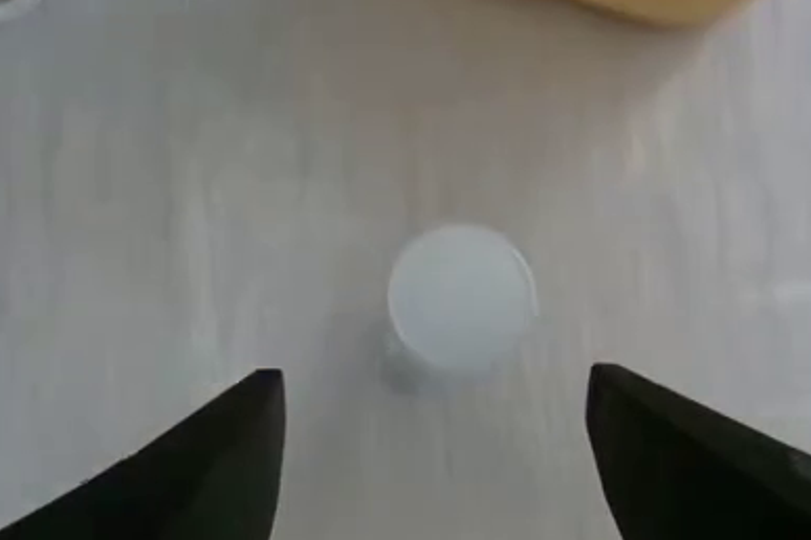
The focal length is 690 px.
**how far away is the white-capped medicine bottle from the camera in this shot
(Unit: m) Answer in JSON.**
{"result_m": 0.112}

**What's the white-capped medicine bottle's width? (Unit: m) Answer in JSON.**
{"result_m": 0.025}

